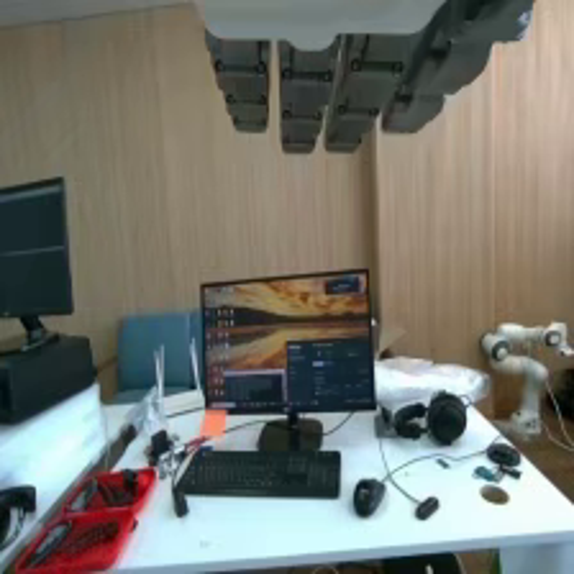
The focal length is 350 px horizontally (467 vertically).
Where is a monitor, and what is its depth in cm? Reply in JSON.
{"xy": [301, 344], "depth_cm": 106.4}
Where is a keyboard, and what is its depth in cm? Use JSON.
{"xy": [219, 472], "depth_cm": 95.6}
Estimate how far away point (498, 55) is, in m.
2.418
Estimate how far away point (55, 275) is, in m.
1.082
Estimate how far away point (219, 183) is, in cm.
264.0
